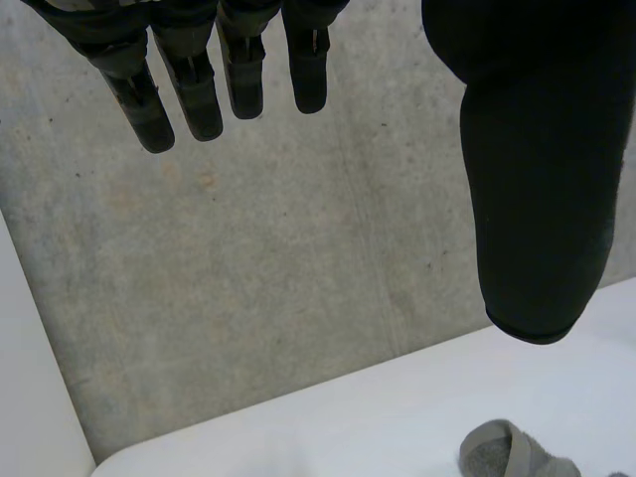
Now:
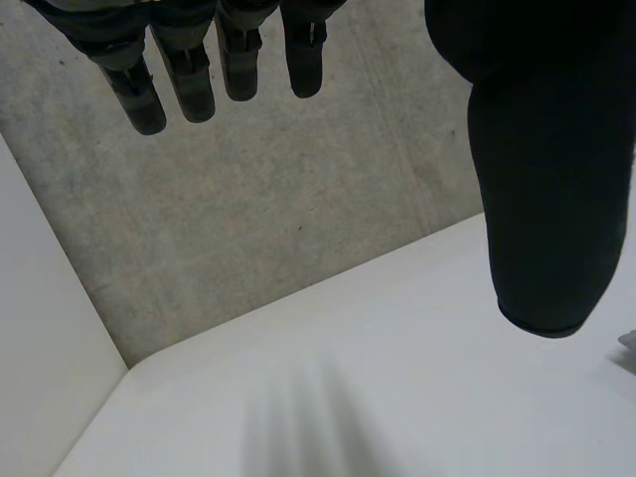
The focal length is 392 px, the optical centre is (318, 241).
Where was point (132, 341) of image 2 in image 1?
[104, 435]
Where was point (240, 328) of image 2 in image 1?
[210, 437]
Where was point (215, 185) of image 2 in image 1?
[203, 296]
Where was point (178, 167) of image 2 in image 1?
[171, 277]
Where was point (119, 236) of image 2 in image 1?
[106, 334]
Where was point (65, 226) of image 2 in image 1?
[55, 321]
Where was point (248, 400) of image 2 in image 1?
out of view
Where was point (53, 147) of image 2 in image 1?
[56, 248]
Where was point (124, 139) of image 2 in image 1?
[124, 247]
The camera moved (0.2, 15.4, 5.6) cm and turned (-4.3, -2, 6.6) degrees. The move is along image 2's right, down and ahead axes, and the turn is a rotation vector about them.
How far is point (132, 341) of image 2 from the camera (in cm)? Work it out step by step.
Match in image 1: (104, 435)
Lens distortion: small
Corrected for the turn = (104, 435) rotated by (4.3, 2, -6.6) degrees = (149, 418)
Parallax in y = 418 - 341 = 77 px
Pixels from centre = 418 - 241 = 177 px
Depth = (focal length · move down - pixels from centre · move ahead) / parallax = (392 · 15.4 - 177 · 5.6) / 77 = (6036.8 - 991.2) / 77 = 5045.6 / 77 = 65.5 cm
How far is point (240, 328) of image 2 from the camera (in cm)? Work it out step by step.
Match in image 1: (210, 437)
Lens distortion: small
Corrected for the turn = (210, 437) rotated by (4.3, 2, -6.6) degrees = (249, 410)
Parallax in y = 410 - 328 = 82 px
Pixels from centre = 410 - 241 = 169 px
Depth = (focal length · move down - pixels from centre · move ahead) / parallax = (392 · 15.4 - 169 · 5.6) / 82 = (6036.8 - 946.4) / 82 = 5090.4 / 82 = 62.1 cm
